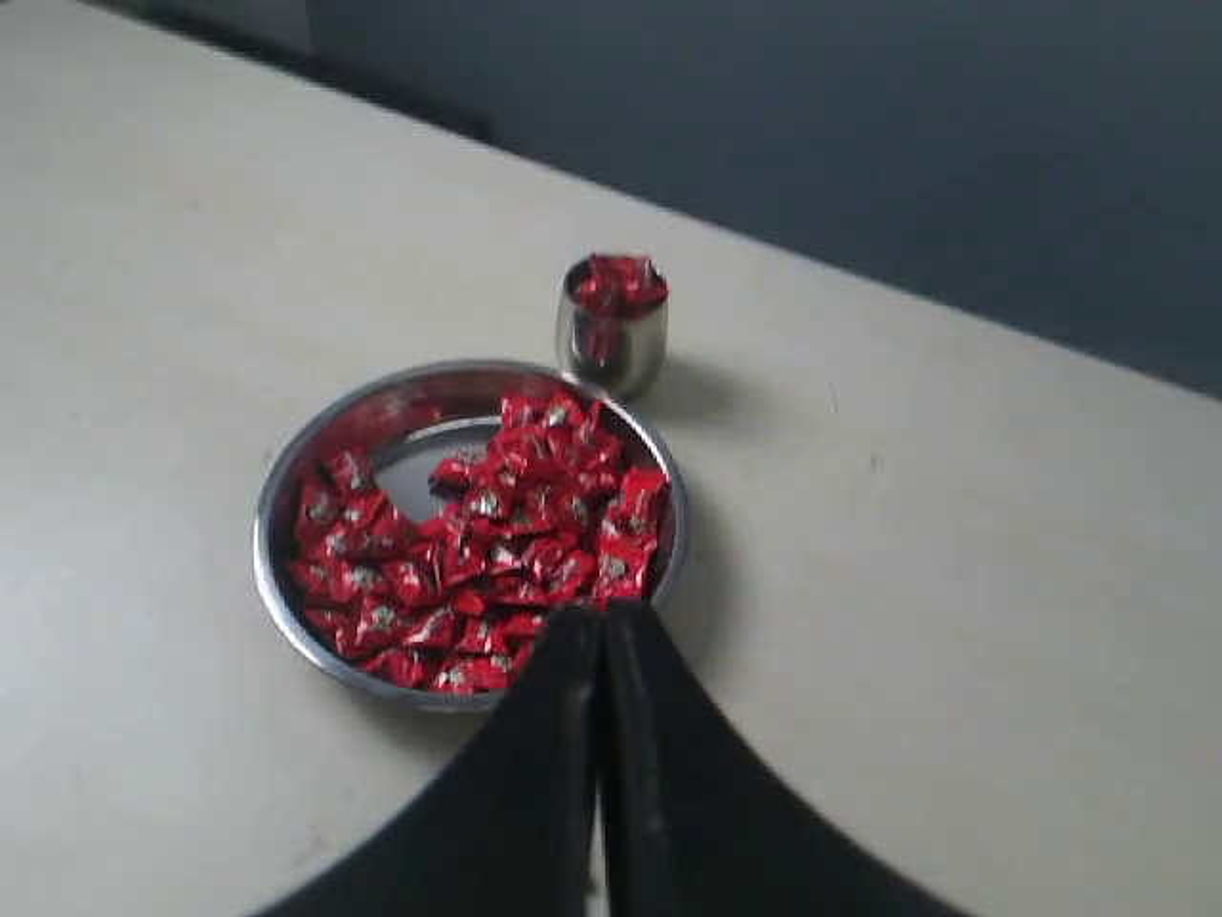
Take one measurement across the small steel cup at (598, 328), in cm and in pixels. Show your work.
True span: about 7.6 cm
Endpoints: (558, 310), (664, 359)
Span in pixels = sqrt((664 - 558)^2 + (359 - 310)^2) = 117 px
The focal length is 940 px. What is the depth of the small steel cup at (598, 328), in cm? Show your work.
Depth = focal length * true span / span in pixels = 940 * 7.6 / 117 = 61.1 cm
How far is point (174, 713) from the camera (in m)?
0.47
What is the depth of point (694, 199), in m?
1.11
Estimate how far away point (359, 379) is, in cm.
63.0
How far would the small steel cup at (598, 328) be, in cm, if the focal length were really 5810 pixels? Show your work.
Depth = focal length * true span / span in pixels = 5810 * 7.6 / 117 = 377.4 cm
